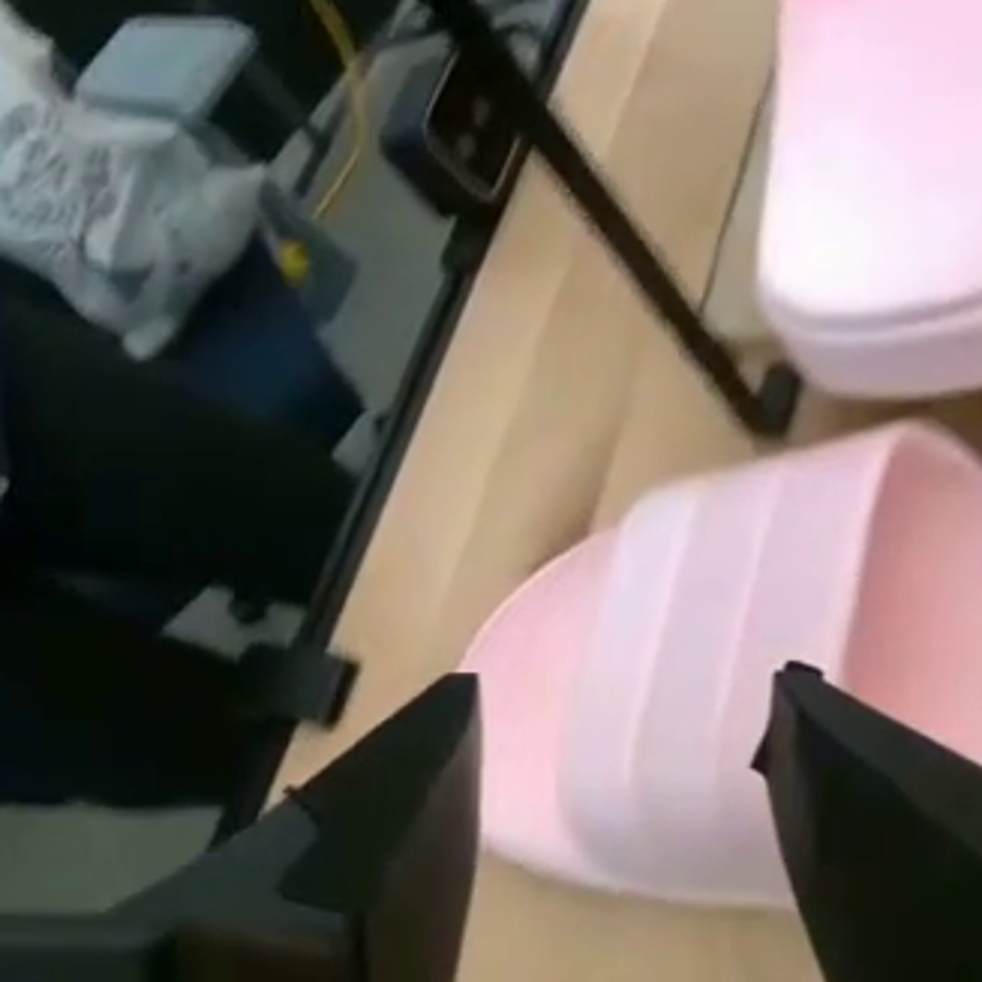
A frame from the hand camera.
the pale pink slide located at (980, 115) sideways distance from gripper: 0.079 meters to the right.
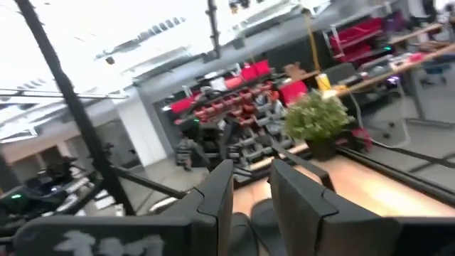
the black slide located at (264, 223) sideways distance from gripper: 0.047 meters to the right.
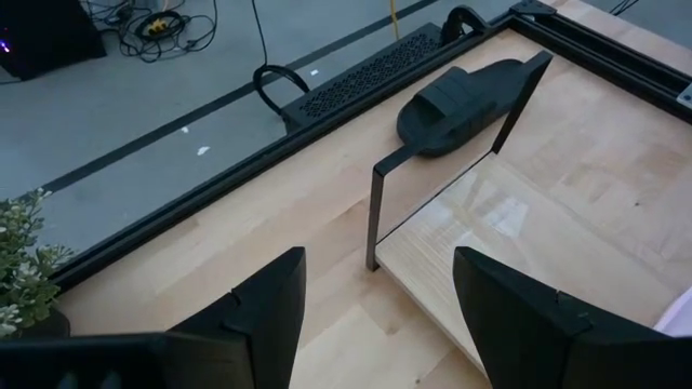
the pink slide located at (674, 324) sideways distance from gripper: 0.278 meters to the right.
